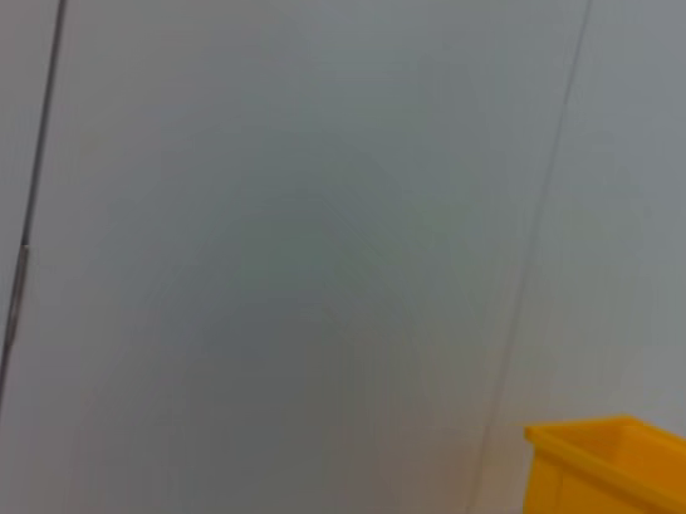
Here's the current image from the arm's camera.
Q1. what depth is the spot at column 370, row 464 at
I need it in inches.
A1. 21.5 in, roughly.

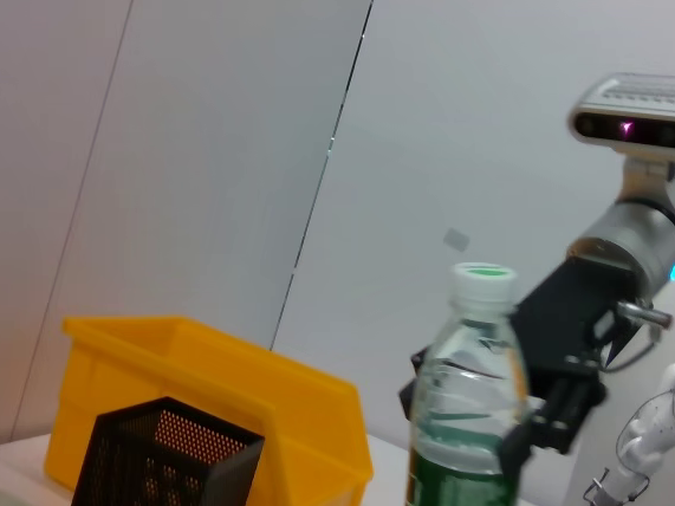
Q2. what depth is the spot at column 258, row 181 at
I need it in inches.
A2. 32.0 in, roughly.

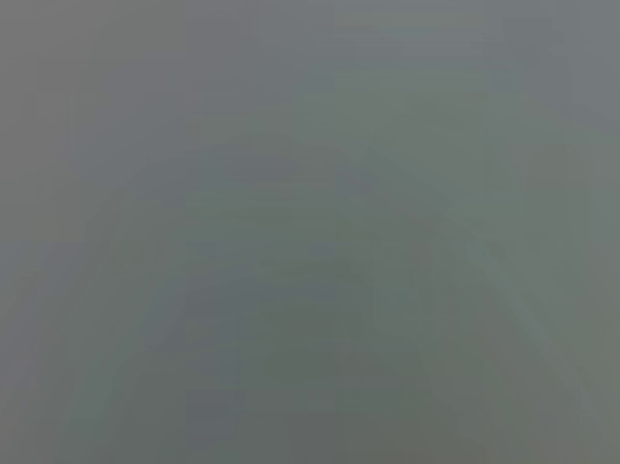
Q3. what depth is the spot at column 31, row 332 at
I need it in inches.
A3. 15.9 in, roughly.

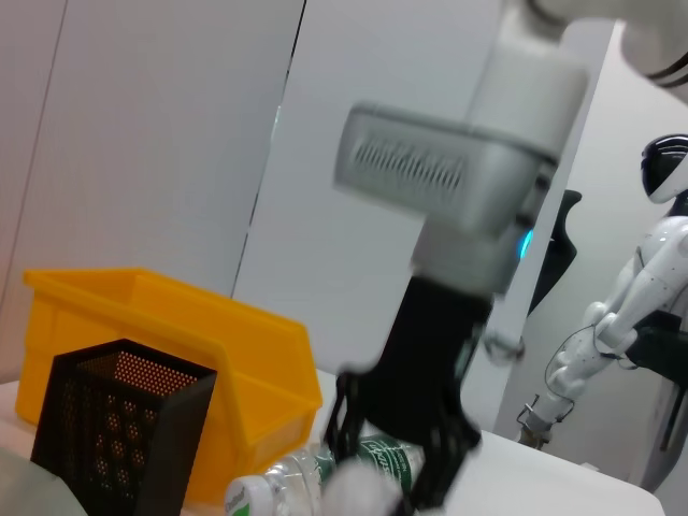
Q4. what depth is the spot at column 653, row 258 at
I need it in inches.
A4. 74.0 in, roughly.

